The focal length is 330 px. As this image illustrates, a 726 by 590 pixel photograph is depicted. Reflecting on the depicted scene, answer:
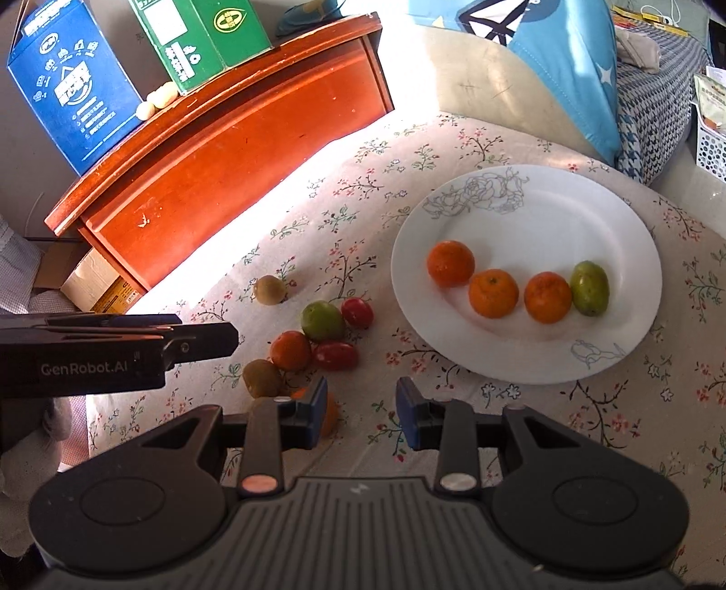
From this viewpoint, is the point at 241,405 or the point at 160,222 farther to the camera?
the point at 160,222

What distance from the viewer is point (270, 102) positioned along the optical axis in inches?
13.77

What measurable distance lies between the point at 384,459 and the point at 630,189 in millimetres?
301

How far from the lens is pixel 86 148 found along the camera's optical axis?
0.306 meters

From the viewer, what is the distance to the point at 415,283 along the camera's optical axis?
0.763 ft

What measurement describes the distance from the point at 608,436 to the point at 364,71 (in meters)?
0.486

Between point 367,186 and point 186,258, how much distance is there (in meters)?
0.251

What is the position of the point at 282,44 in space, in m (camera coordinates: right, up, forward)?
(-0.087, 0.300, 0.297)

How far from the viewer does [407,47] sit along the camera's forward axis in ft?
1.121

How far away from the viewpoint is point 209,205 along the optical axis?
15.06 inches

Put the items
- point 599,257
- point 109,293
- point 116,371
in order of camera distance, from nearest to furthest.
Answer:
point 116,371 → point 599,257 → point 109,293

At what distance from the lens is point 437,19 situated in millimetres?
268

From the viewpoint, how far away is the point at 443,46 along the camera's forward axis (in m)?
0.298

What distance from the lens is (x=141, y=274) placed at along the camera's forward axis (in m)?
0.375

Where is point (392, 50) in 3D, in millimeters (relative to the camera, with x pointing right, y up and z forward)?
(48, 350, 367)

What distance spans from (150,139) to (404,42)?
13.06 inches

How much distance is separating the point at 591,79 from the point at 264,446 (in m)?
0.348

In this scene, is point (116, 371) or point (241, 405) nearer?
point (116, 371)

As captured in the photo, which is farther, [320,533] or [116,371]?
[116,371]

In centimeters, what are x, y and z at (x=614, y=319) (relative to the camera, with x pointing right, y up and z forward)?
(15.7, -0.9, 16.4)

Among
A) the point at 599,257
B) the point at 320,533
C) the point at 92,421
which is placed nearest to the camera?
the point at 320,533

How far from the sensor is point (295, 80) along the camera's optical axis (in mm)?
348

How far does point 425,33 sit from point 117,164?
38.3cm
